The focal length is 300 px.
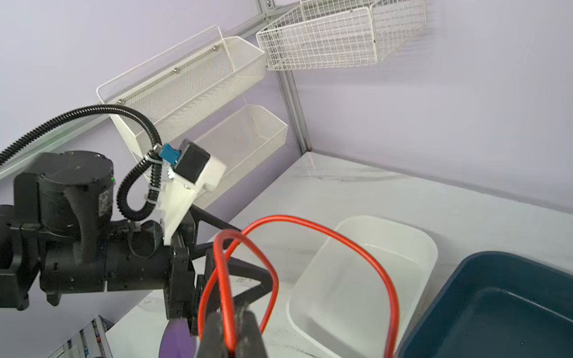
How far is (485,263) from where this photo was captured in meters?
0.501

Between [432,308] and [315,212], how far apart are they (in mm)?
334

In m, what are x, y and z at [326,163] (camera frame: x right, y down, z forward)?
(0.104, -0.045, 0.894)

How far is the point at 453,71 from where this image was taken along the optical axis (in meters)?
0.603

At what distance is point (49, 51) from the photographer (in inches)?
18.36

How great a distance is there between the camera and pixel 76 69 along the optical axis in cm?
50.4

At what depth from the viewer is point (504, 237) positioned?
588 mm

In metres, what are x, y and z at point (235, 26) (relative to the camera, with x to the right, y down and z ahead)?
(-0.131, -0.366, 0.732)

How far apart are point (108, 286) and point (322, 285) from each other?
400mm

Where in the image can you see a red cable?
(339, 239)

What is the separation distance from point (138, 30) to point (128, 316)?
23.25 inches

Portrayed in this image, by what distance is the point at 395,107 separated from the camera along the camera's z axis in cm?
72.6

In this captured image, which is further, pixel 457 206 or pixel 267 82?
pixel 267 82

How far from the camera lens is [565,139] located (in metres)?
0.565

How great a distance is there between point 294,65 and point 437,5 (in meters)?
0.253

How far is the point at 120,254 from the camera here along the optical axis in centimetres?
25.1

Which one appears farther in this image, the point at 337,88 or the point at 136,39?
the point at 337,88

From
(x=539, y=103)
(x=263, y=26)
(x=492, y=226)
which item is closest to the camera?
(x=539, y=103)
